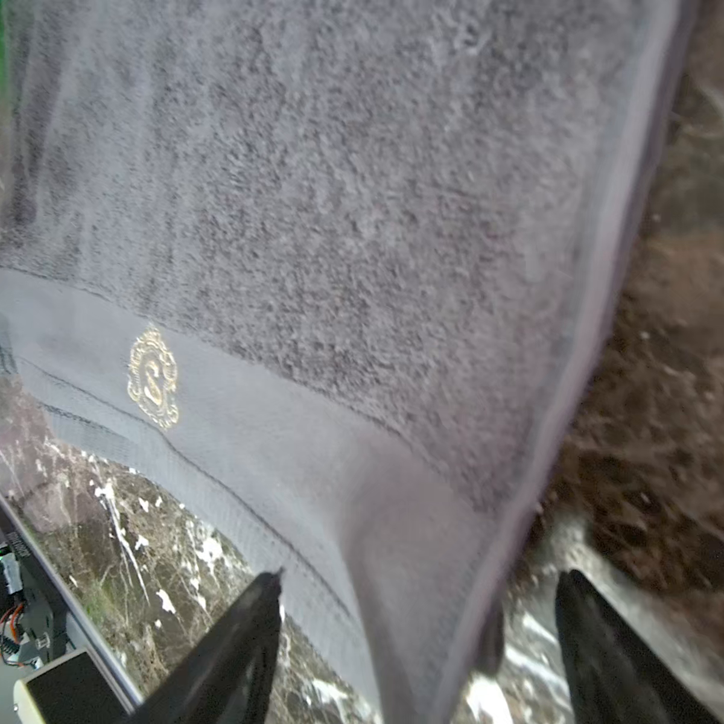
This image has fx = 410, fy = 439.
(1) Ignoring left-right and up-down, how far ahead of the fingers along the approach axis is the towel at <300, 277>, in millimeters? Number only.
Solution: 62
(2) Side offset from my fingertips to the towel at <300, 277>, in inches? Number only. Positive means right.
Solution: -1.3
